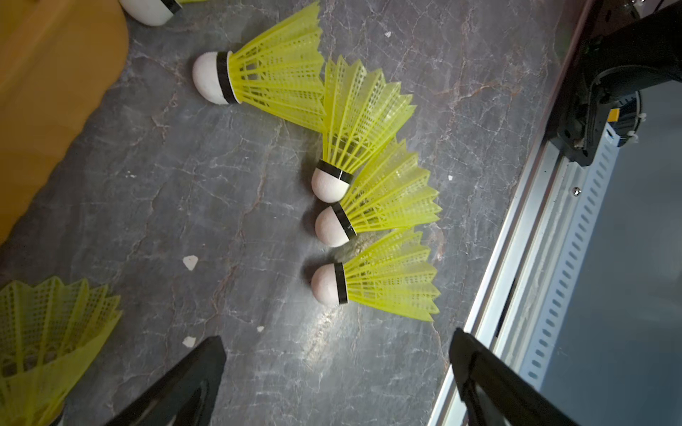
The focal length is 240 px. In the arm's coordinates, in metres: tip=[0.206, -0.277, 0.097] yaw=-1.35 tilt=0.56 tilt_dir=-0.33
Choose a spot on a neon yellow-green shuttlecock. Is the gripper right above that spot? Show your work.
Neon yellow-green shuttlecock: at (384, 280)
Going straight down, the gripper lands at: (301, 284)
Gap right in the picture ≈ 0.047 m
Gap up in the picture ≈ 0.009 m
Picture right, in the arm's axes = (cos(yaw), sin(yaw)) = (cos(-1.35), sin(-1.35)) = (0.219, -0.976)
Picture up, in the arm's axes = (-sin(yaw), cos(yaw)) = (0.976, 0.219)
Move = gap right · picture right + gap up · picture up = 0.047 · (0.219, -0.976) + 0.009 · (0.976, 0.219) = (0.019, -0.044) m
New position = tip + move = (0.206, -0.277) + (0.019, -0.044) = (0.225, -0.321) m
Length of the move = √(0.019² + (-0.044)²) = 0.048 m
Lined up (within 0.02 m)? 0.048 ≥ 0.02, so no
